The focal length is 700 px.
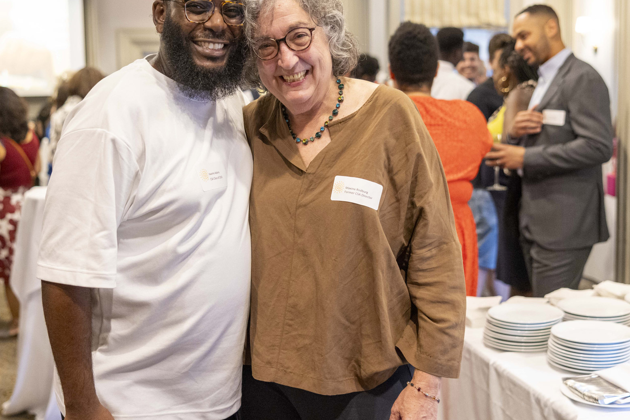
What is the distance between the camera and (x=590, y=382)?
1464 mm

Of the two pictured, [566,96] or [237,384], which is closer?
[237,384]

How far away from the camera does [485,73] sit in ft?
20.0

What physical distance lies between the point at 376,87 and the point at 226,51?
0.99 feet

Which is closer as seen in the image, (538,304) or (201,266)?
(201,266)

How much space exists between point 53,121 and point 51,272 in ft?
10.4

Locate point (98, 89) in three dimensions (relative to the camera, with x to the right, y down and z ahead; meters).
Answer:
(-0.38, -0.21, 1.21)

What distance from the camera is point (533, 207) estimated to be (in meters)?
2.82

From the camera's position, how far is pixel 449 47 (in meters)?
4.53

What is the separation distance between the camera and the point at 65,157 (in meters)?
1.13

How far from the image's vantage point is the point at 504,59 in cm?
318

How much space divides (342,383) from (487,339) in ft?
1.99

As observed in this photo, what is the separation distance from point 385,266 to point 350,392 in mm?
248

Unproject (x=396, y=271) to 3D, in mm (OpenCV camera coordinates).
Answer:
(150, 113, 1296)

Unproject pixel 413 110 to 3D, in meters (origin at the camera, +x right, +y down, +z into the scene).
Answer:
(0.19, -0.19, 1.32)

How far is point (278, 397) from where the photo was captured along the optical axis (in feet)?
4.50

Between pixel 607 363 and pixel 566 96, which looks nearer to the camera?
pixel 607 363

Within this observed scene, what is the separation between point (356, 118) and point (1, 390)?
2.96 meters

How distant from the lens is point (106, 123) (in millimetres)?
1140

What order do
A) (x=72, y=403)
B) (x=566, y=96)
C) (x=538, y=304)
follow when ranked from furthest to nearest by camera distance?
1. (x=566, y=96)
2. (x=538, y=304)
3. (x=72, y=403)

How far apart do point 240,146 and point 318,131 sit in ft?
0.51

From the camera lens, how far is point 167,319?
4.03 feet

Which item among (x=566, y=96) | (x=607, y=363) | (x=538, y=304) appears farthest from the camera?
(x=566, y=96)
